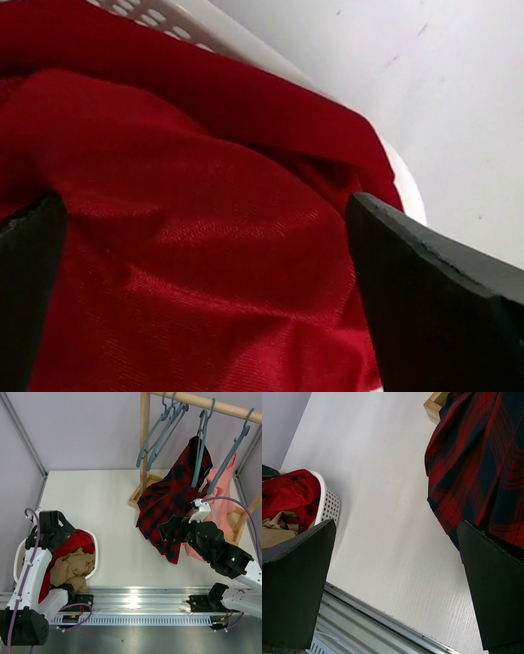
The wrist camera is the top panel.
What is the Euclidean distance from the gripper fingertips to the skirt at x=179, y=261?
Around 2 cm, I'd say.
